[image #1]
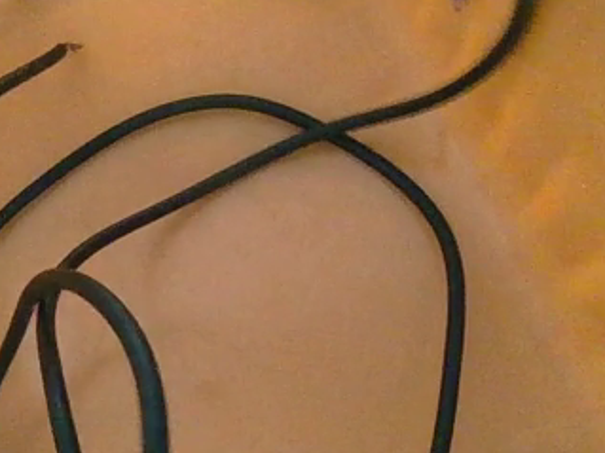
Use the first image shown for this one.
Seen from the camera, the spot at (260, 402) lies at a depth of 15 cm.
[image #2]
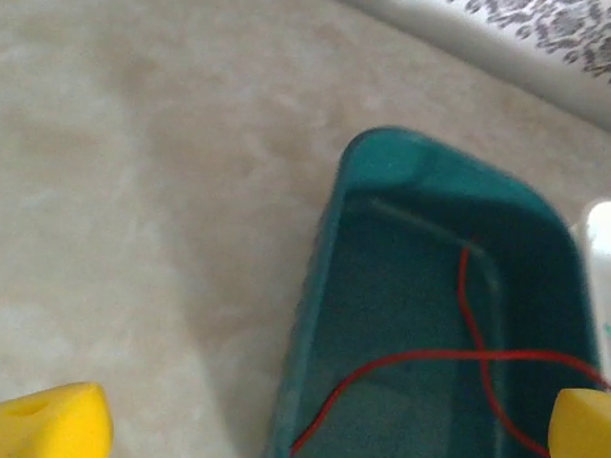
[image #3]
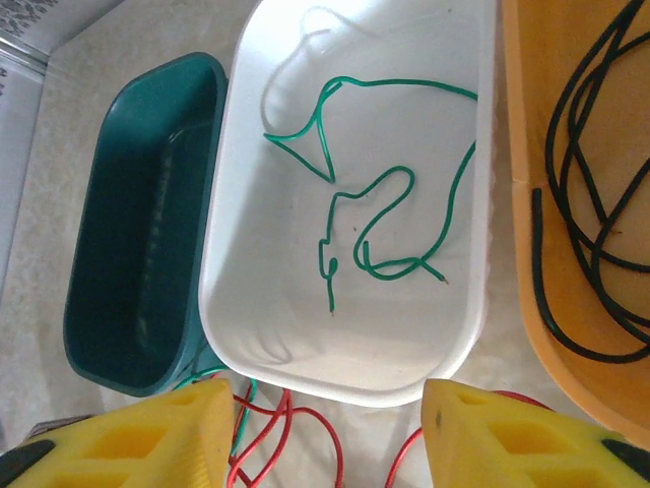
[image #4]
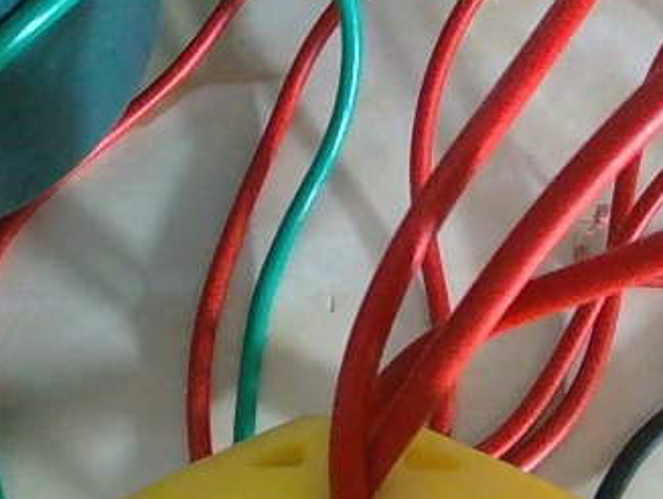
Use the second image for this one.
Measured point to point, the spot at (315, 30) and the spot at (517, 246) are 25 cm apart.
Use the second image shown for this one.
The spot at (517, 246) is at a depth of 34 cm.
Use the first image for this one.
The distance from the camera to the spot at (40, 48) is 17 cm.
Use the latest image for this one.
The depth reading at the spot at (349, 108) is 12 cm.
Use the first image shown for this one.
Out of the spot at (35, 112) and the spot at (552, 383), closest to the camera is the spot at (552, 383).
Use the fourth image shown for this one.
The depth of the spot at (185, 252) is 12 cm.
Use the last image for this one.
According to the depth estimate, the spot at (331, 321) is 12 cm from the camera.
